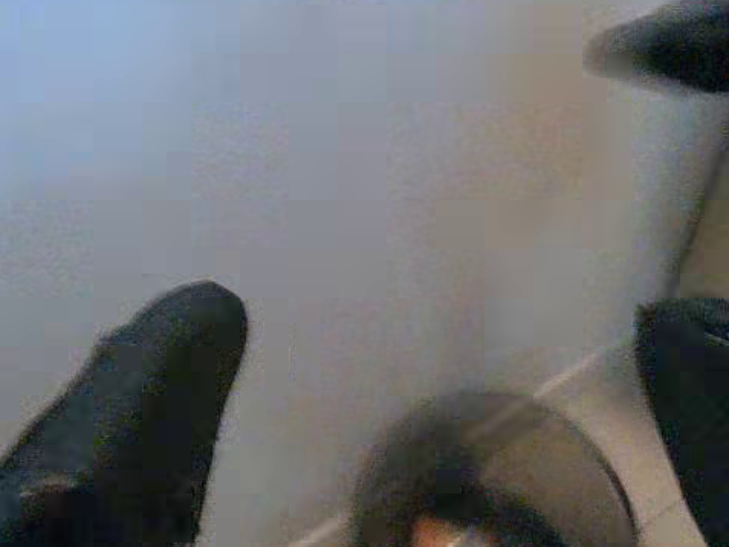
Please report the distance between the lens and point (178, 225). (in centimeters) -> 34.6 cm
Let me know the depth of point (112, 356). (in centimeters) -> 7.7 cm
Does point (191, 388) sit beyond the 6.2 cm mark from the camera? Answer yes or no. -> Yes
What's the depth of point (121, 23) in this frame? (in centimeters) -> 26.5 cm
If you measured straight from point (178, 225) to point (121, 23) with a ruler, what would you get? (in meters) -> 0.112 m
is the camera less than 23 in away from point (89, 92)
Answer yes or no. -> Yes
